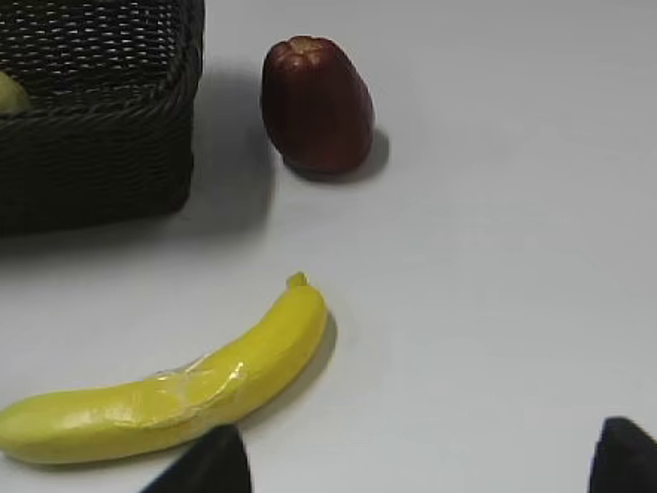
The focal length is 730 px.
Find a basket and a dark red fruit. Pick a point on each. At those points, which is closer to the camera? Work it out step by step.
Basket: pixel (88, 157), depth ~ 43.4 cm
Dark red fruit: pixel (316, 105), depth ~ 48.1 cm
Depths: 43.4 < 48.1
Closer: basket
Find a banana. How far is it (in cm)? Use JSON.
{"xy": [160, 395], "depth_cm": 37.4}
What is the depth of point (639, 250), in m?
0.456
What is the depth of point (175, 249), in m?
0.488
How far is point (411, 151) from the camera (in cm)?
53.7
